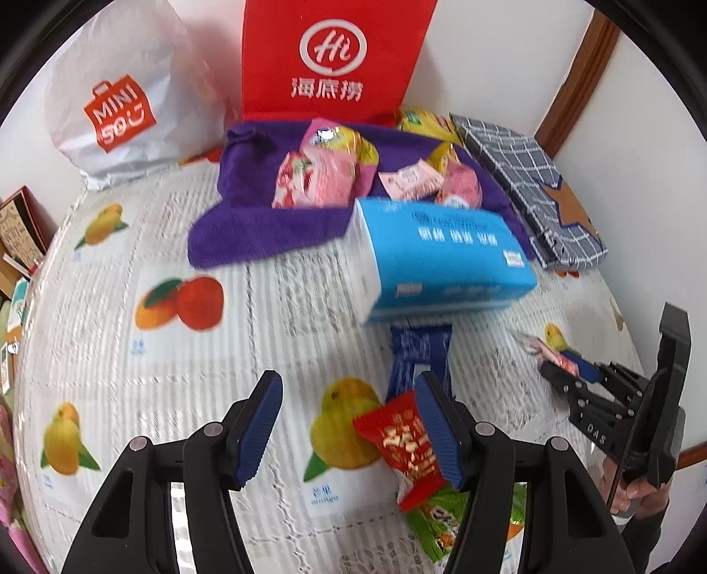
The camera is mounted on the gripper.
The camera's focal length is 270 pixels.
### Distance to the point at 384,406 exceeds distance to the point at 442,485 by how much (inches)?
roughly 1.4 inches

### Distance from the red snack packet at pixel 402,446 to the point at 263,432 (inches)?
roughly 3.6 inches

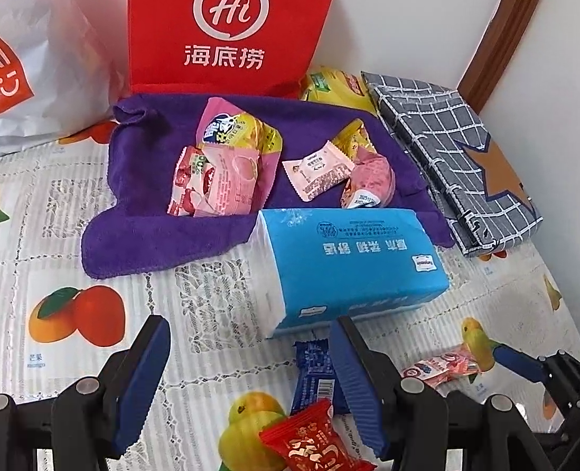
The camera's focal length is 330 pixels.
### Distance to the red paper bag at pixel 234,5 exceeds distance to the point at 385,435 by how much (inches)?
roughly 8.7 inches

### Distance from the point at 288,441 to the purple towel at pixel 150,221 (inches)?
roughly 7.4 inches

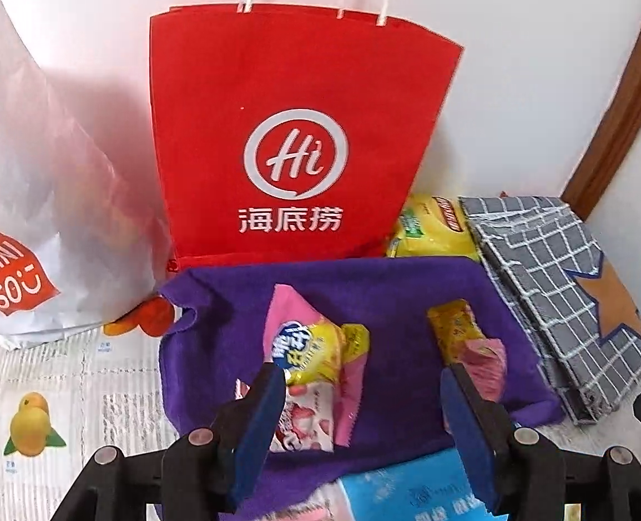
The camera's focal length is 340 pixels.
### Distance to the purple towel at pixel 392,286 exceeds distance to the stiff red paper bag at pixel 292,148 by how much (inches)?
roughly 4.4 inches

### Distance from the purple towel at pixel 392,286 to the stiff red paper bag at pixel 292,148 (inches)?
roughly 7.6 inches

